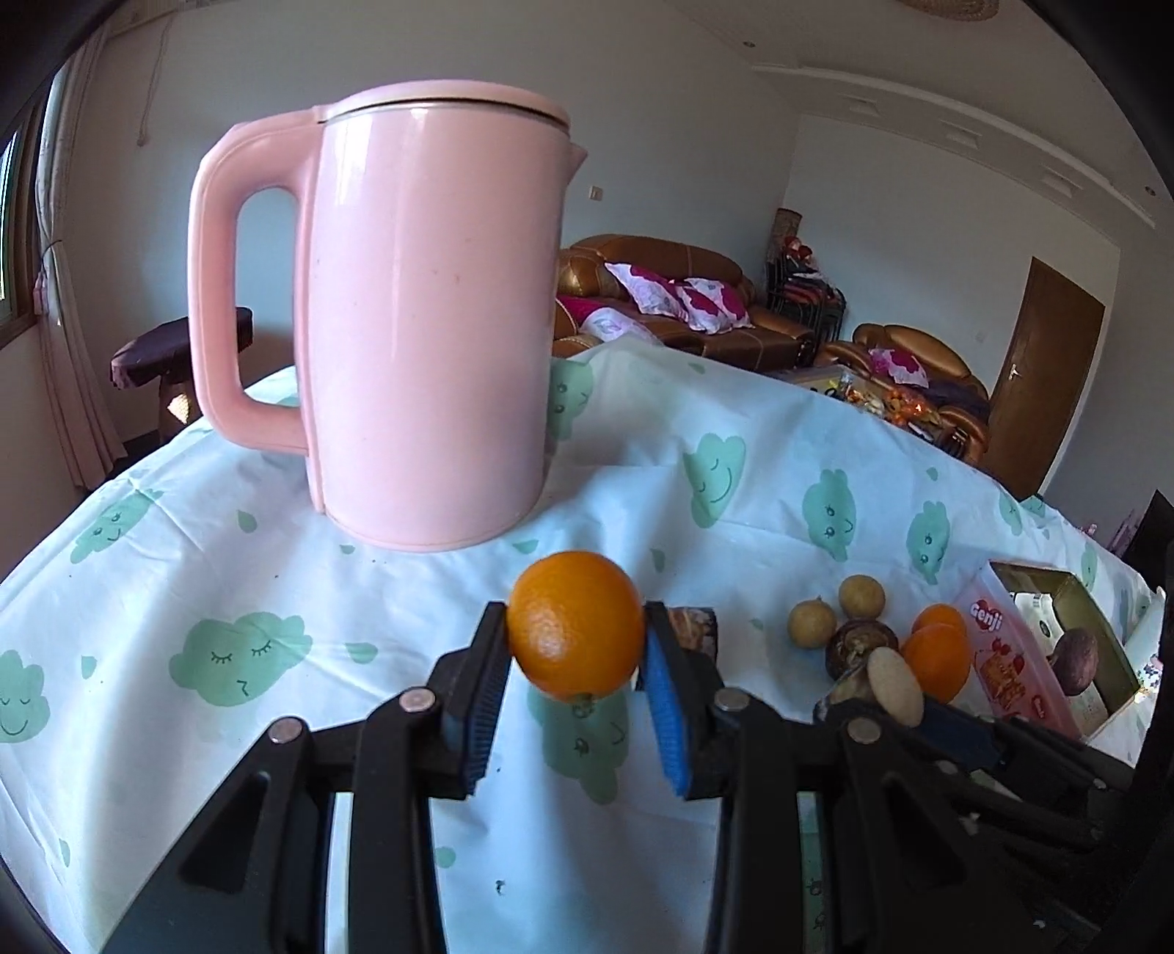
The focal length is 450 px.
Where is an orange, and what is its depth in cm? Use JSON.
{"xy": [572, 614], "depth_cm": 10.0}
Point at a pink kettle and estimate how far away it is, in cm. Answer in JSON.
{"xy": [430, 190], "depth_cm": 13.0}
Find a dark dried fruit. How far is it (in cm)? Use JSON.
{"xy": [858, 637], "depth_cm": 17.1}
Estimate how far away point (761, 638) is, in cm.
19.4
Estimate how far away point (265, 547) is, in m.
0.189
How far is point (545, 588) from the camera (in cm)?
10.5
